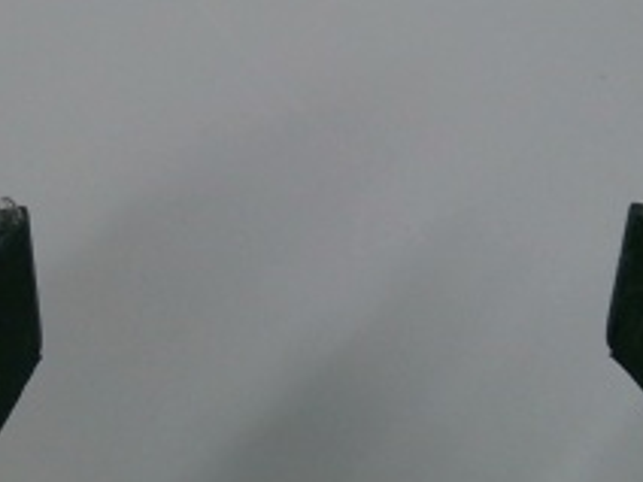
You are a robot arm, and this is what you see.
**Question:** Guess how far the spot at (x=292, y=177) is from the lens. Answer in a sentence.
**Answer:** I'd say 0.19 m.

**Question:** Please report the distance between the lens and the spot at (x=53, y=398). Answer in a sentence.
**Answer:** It's roughly 0.16 m from the lens.

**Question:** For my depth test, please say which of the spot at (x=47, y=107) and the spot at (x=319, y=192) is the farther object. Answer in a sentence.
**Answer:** The spot at (x=47, y=107) is the more distant one.

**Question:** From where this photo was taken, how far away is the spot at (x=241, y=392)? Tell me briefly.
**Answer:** Roughly 0.16 m.

